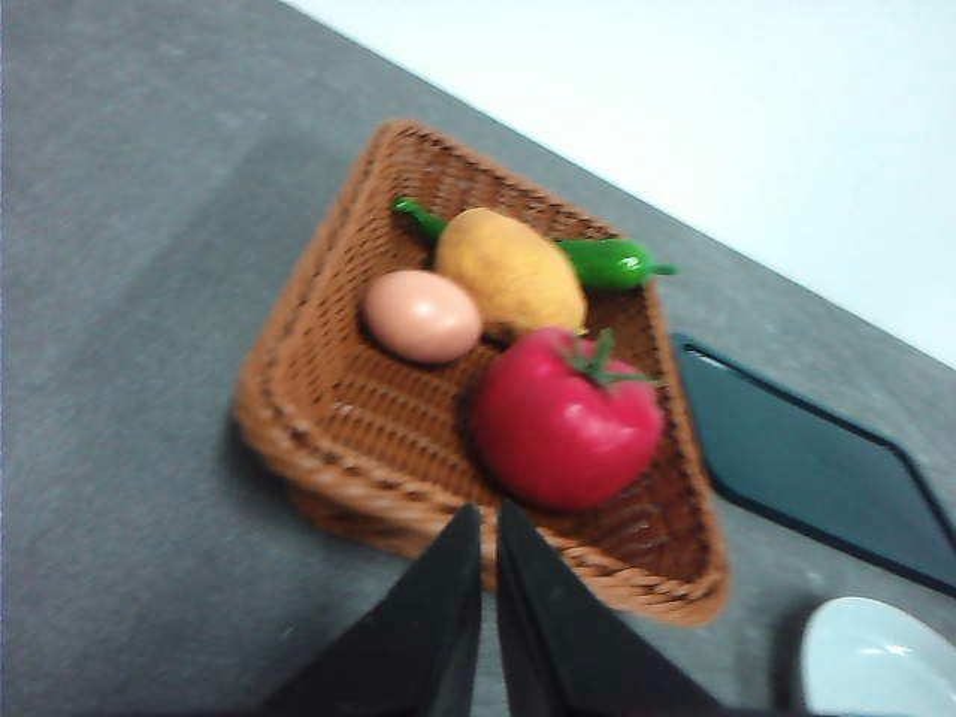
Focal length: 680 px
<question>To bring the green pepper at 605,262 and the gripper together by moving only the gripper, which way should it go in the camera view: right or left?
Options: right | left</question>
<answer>right</answer>
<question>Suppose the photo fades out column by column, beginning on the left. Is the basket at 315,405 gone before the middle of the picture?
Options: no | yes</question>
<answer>yes</answer>
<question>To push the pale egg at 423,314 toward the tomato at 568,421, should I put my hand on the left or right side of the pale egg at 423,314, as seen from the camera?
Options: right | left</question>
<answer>left</answer>
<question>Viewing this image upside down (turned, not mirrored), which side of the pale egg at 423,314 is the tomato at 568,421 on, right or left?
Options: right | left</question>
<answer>left</answer>
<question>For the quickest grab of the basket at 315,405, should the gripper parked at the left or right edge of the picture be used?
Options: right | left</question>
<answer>left</answer>
